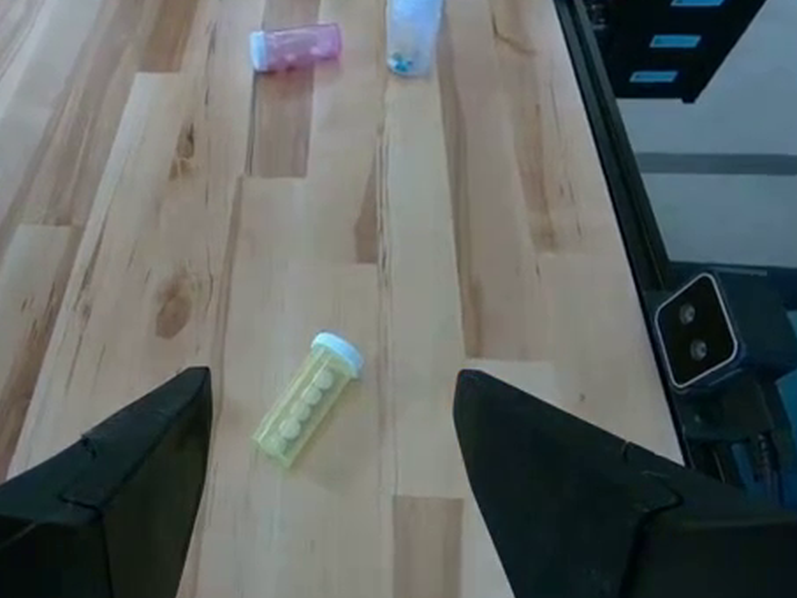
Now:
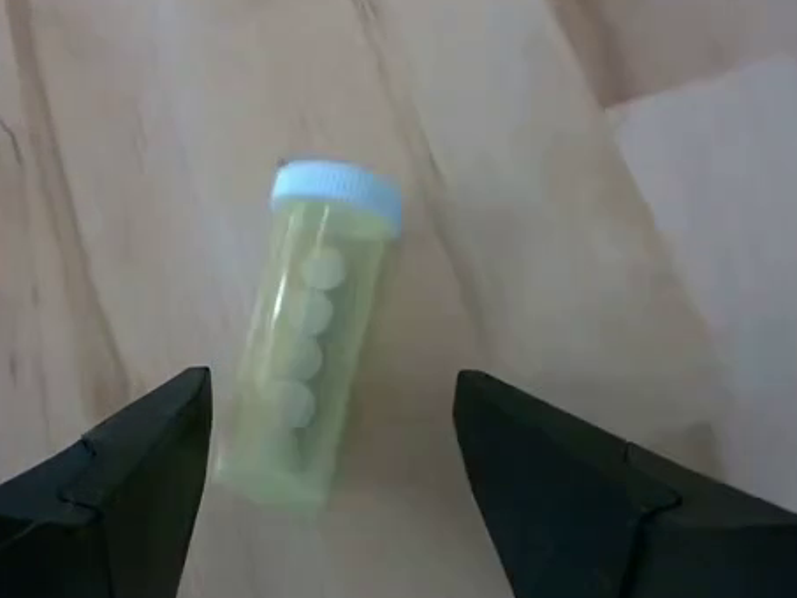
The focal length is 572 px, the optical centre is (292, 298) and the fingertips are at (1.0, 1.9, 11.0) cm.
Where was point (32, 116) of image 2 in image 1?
[223, 273]
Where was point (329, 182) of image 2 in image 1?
[336, 345]
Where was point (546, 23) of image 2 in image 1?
[455, 313]
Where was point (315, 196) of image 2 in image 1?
[329, 348]
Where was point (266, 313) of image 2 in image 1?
[290, 389]
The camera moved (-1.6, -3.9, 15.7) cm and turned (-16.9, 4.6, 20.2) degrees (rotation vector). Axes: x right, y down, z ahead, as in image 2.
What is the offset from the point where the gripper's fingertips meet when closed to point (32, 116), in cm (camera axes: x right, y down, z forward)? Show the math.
In image 1: (223, 273)
Lens distortion: small
Without the rotation = (223, 273) rotated by (16.9, -4.6, -20.2) degrees = (136, 135)
Shift in x = 136 - 32 = 104 px
Pixels from centre = 136 - 292 = -156 px
Depth = (focal length * move right - pixels from centre * move ahead) / shift = (572 * (-1.6) - (-156) * 15.7) / 104 = (-915.2 - (-2449.2)) / 104 = 1534 / 104 = 14.8 cm
Right of the camera = (x - centre x) * depth / focal length = (32 - 292) * 14.8 / 572 = -6.7 cm
Down from the camera = (y - centre y) * depth / focal length = (116 - 298) * 14.8 / 572 = -4.7 cm
From the fingertips = (right, down, depth) - fingertips = (-6.7, -4.7, 14.8) - (1.0, 1.9, 11.0) = (-7.7, -6.6, 3.8) cm
Would the fingertips close on that exact spot? no
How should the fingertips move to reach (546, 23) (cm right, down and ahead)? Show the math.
In image 1: (455, 313)
Lens distortion: small
Without the rotation = (455, 313) rotated by (16.9, -4.6, -20.2) degrees = (379, 93)
Shift in x = 379 - 546 = -167 px
Pixels from centre = 379 - 292 = 87 px
Depth = (focal length * move right - pixels from centre * move ahead) / shift = (572 * (-1.6) - 87 * 15.7) / (-167) = (-915.2 - 1365.9) / (-167) = -2281.1 / (-167) = 13.7 cm
Right of the camera: about 6.2 cm
Down from the camera: about -6.7 cm
From the fingertips = (right, down, depth) - fingertips = (6.2, -6.7, 13.7) - (1.0, 1.9, 11.0) = (5.2, -8.6, 2.7) cm
Would the fingertips close on that exact spot? no
